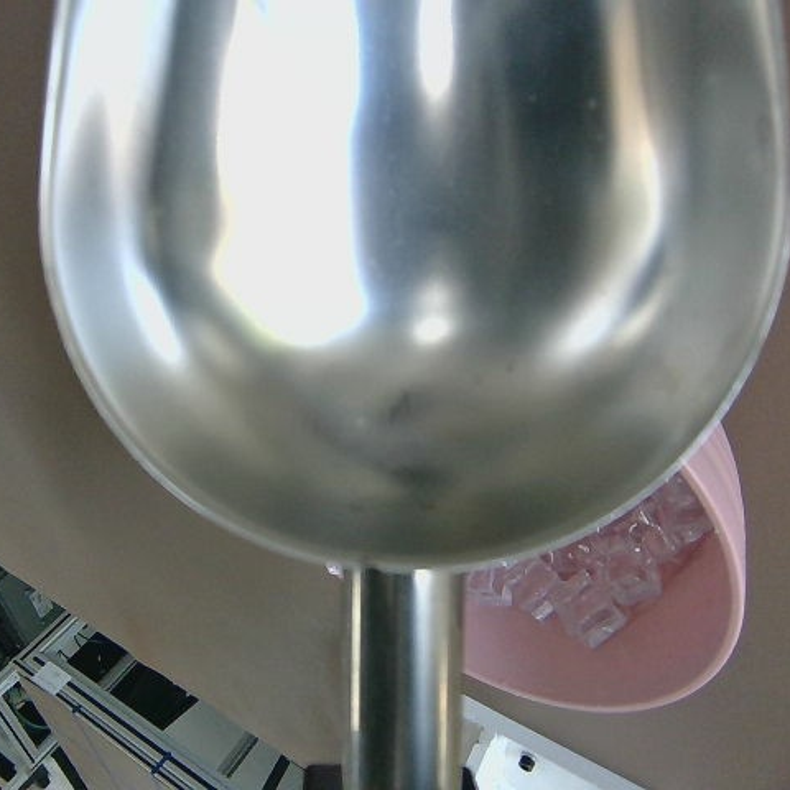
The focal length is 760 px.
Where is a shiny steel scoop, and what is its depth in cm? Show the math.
Position in the image: (413, 278)
Edge pixels: (91, 393), (734, 393)
Apparent size = 734 − 91 = 643 px
Actual size ≈ 11.9 cm
Distance from the camera = focal length × actual size / apparent size = 760 × 11.9 / 643 = 14.1 cm
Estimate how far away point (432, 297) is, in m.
0.155
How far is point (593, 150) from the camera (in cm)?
15.0
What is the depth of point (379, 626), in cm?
11.1
